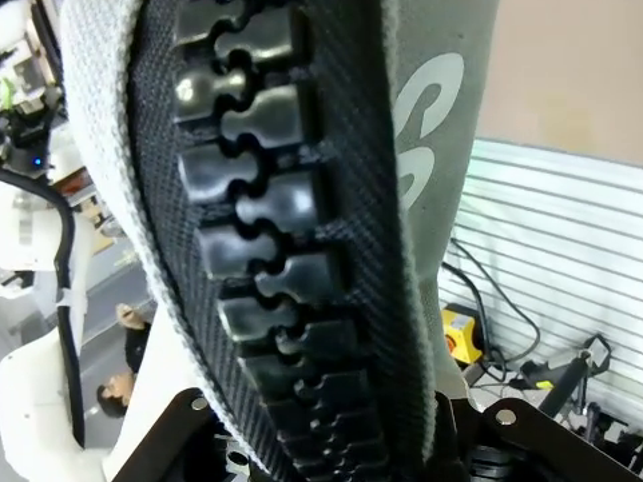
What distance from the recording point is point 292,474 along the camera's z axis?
0.246 ft

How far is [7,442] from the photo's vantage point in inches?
21.46

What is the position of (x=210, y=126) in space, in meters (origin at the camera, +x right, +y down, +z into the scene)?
(-0.012, -0.012, 0.051)

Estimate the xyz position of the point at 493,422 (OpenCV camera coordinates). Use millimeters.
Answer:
(36, 39, 95)

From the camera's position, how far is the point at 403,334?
6.5cm

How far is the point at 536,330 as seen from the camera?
2.242 feet

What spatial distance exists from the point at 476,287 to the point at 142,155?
0.741 m

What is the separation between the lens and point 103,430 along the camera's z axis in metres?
3.727

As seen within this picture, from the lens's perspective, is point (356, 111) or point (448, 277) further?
point (448, 277)

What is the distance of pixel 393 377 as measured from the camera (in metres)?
0.067

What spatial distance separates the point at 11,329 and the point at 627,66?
558.6cm

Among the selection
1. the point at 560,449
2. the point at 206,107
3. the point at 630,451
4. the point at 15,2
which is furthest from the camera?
the point at 15,2

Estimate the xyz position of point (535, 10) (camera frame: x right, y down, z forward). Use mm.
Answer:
(149, -164, 295)

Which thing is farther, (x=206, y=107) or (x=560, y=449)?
(x=560, y=449)

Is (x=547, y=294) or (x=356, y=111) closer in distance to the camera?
(x=356, y=111)

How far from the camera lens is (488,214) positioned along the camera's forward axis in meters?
0.645

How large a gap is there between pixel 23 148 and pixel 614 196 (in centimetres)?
78.2

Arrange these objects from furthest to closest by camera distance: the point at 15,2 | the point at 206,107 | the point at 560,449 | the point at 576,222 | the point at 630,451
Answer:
the point at 15,2 > the point at 630,451 > the point at 576,222 > the point at 560,449 > the point at 206,107

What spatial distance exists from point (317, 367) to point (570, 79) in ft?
1.078

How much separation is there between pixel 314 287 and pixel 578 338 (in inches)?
26.99

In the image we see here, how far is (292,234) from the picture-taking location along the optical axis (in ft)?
0.183

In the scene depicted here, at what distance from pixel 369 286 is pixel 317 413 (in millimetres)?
21

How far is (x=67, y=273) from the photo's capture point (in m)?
0.665
